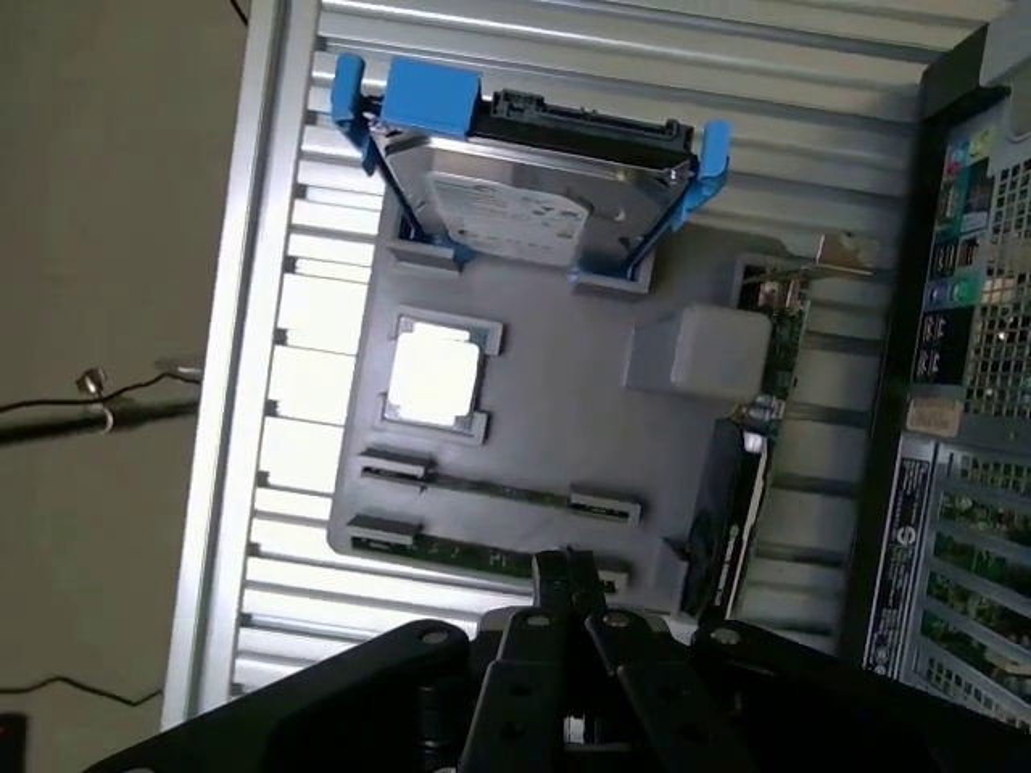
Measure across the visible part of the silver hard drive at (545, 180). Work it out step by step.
True size ≈ 10.0 cm
Opposite edges: (381, 159), (680, 199)
Apparent size = √((680 − 381)² + (199 − 159)²) = 302 px
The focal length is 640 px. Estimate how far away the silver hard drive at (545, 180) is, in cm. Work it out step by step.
Distance from the camera = focal length × true size / apparent size = 640 × 10.0 / 302 = 21.2 cm
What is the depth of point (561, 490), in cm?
33.9
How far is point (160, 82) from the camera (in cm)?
116.6
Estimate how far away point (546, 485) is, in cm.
33.9
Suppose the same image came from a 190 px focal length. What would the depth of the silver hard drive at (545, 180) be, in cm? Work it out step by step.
Distance from the camera = focal length × true size / apparent size = 190 × 10.0 / 302 = 6.3 cm
